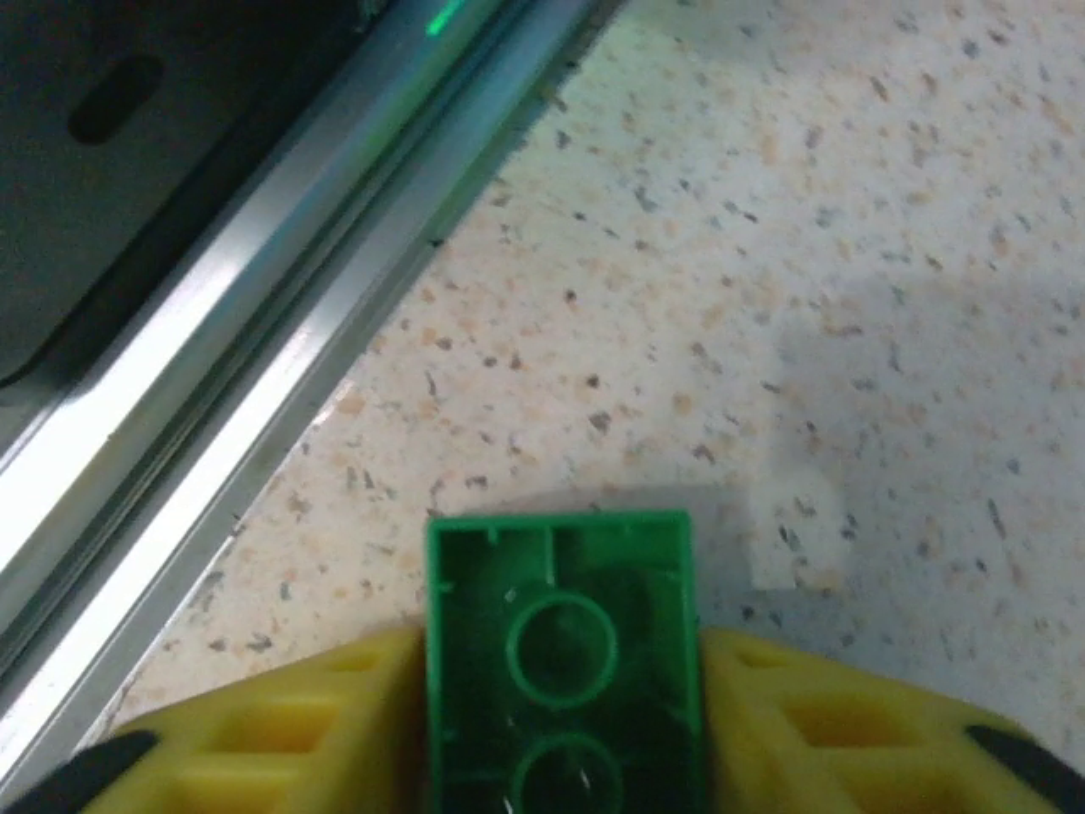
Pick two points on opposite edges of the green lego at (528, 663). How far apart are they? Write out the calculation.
Actual size ≈ 3.3 cm
Opposite edges: (428, 663), (697, 663)
Apparent size = 697 − 428 = 269 px
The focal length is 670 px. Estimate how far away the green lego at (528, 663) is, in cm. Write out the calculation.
Distance = focal length × actual size ÷ apparent size = 670 × 3.3 ÷ 269 = 8.2 cm
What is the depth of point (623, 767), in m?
0.082
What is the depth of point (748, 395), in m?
0.108
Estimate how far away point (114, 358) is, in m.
0.093
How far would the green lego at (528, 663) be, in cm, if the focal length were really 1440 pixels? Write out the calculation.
Distance = focal length × actual size ÷ apparent size = 1440 × 3.3 ÷ 269 = 17.7 cm
